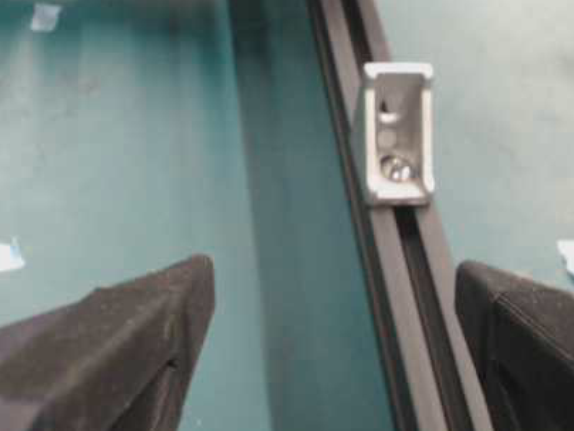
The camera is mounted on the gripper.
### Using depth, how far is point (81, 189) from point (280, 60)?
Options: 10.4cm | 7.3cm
10.4cm

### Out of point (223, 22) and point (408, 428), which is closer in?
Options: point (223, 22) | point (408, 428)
point (408, 428)

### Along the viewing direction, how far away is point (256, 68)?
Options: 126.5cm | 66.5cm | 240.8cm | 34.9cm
34.9cm

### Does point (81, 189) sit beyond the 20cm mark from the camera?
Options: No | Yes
Yes

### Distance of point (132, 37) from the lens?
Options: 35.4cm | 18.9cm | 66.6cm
35.4cm

